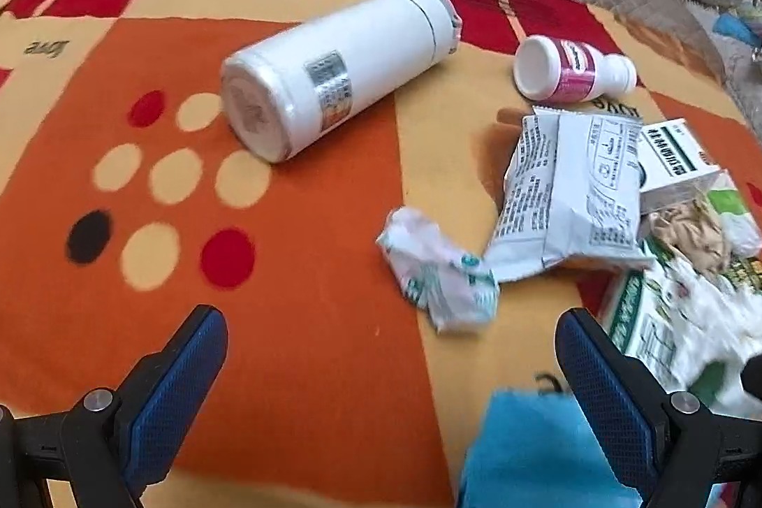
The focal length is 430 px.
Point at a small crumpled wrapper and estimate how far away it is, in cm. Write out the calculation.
Location: (440, 274)
Opposite edges: (387, 218), (487, 325)
Apparent size = √((487 − 387)² + (325 − 218)²) = 146 px
Real size ≈ 6.3 cm
Distance from the camera = focal length × real size ÷ apparent size = 430 × 6.3 ÷ 146 = 18.6 cm
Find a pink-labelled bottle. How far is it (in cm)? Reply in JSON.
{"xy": [566, 72], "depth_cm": 28.0}
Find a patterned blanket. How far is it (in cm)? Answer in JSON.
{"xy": [49, 274], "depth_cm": 16.7}
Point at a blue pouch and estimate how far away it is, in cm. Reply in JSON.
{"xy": [531, 498], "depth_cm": 11.2}
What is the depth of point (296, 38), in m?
0.210
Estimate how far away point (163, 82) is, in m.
0.265
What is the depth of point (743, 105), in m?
0.906
